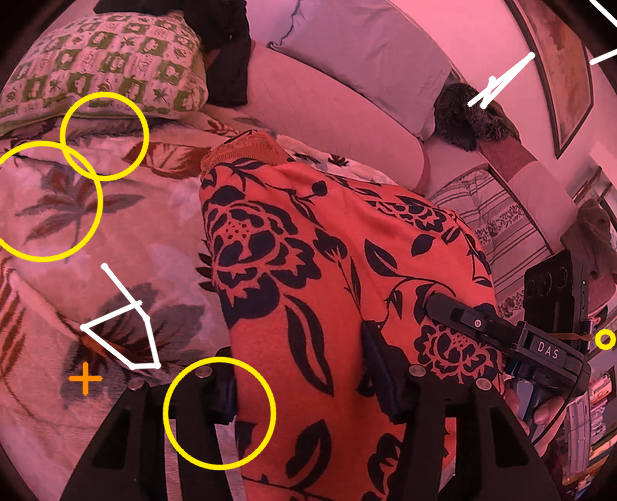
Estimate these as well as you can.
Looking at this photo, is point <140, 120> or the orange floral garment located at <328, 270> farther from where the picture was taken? point <140, 120>
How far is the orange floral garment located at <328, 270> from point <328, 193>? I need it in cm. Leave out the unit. 7.4
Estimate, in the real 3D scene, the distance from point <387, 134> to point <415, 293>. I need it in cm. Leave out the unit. 61.2
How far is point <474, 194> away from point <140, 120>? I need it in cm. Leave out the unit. 97.4
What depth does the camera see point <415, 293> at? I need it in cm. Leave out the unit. 14.7
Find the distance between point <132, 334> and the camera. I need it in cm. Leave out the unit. 14.3
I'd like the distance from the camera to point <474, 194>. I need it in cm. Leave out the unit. 67.3
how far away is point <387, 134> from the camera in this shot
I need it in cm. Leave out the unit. 58.3
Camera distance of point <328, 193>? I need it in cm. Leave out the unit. 15.8
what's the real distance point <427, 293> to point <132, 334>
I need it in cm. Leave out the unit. 22.3
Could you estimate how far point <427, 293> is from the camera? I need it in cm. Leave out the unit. 14.8
